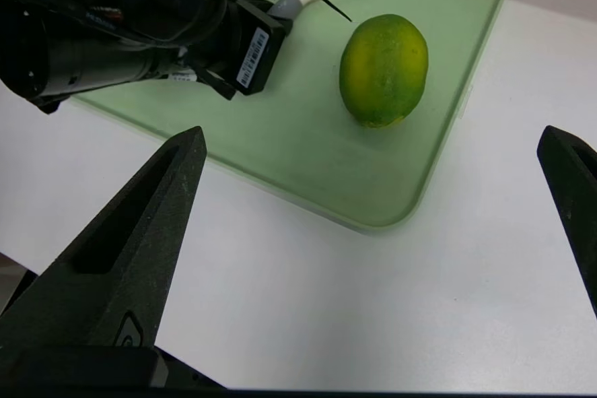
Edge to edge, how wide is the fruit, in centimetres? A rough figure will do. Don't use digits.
six centimetres
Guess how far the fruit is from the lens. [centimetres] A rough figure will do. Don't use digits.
twenty-nine centimetres
